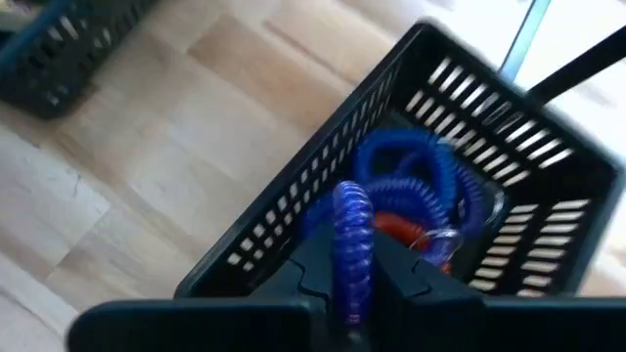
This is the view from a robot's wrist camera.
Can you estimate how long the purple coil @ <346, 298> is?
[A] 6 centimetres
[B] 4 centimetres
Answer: B
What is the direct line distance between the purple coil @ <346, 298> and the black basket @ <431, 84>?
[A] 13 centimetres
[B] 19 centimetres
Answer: A
